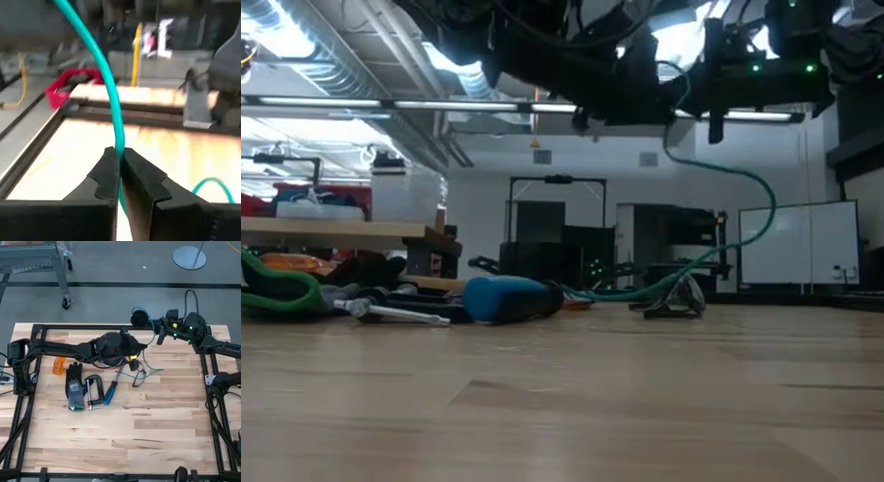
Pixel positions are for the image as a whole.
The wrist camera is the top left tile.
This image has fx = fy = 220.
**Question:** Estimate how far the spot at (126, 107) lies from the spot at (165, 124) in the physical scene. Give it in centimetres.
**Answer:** Straight-line distance, the spot at (165, 124) to the spot at (126, 107): 10.7 centimetres.

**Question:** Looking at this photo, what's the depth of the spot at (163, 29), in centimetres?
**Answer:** The spot at (163, 29) lies at roughly 294.6 centimetres from the camera.

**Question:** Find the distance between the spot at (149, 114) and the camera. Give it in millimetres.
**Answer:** The camera sees the spot at (149, 114) at a depth of 514 millimetres.

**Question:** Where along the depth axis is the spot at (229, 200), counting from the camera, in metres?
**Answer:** Relative to the camera, the spot at (229, 200) sits at a depth of 0.341 metres.

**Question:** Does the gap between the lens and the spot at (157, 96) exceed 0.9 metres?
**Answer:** no

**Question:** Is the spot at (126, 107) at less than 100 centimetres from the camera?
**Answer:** yes

